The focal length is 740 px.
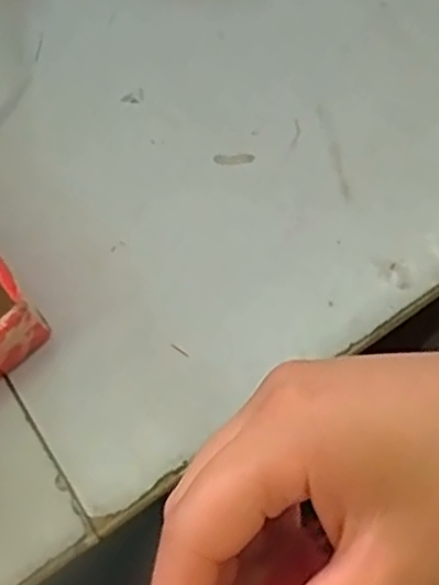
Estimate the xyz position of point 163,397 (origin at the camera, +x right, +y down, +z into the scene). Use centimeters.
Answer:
(-2.8, 5.1, 37.2)

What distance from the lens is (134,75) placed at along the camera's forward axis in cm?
42.5

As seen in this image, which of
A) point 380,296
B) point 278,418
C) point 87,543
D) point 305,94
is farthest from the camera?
point 305,94

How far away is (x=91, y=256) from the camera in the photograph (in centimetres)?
39.2

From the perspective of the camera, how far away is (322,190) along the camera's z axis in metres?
0.404

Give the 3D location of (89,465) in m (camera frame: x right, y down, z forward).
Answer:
(-0.061, 0.082, 0.361)

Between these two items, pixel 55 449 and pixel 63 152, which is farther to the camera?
pixel 63 152

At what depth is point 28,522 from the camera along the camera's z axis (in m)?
0.353

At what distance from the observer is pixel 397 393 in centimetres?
18.7

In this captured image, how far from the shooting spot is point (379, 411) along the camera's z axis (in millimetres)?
181

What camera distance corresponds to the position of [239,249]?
1.292 feet

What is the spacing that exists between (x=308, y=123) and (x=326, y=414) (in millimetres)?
270

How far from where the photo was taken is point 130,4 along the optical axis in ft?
1.447

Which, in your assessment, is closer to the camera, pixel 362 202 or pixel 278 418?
pixel 278 418

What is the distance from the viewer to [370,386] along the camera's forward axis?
0.614 feet

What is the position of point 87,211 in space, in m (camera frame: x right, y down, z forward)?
(-0.071, -0.044, 0.400)

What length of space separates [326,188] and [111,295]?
130 mm

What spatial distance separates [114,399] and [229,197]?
123 millimetres

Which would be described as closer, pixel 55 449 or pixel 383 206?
pixel 55 449

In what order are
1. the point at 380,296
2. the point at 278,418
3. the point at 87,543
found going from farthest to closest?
1. the point at 380,296
2. the point at 87,543
3. the point at 278,418

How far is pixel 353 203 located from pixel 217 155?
8.0 centimetres

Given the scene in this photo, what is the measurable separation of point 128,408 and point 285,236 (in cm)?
12.1

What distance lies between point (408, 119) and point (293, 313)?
137 millimetres
